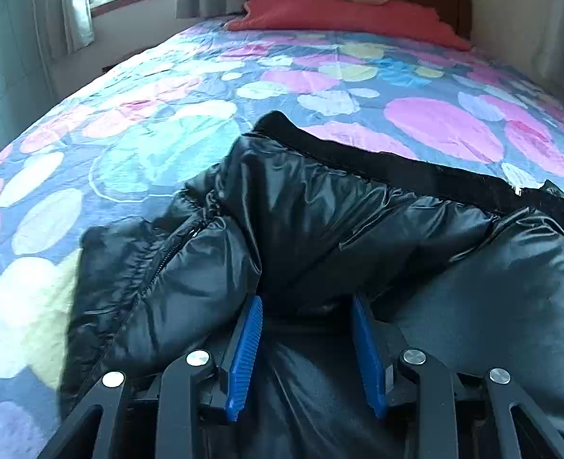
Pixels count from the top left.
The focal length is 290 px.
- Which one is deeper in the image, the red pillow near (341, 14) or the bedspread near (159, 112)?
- I think the red pillow.
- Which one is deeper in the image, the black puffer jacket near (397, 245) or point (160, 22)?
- I think point (160, 22).
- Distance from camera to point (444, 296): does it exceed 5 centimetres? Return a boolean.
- true
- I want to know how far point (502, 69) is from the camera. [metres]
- It's about 0.697 metres away.
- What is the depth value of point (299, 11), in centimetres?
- Estimated at 92.2 centimetres.
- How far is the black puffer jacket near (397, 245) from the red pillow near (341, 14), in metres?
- Around 1.169 metres.
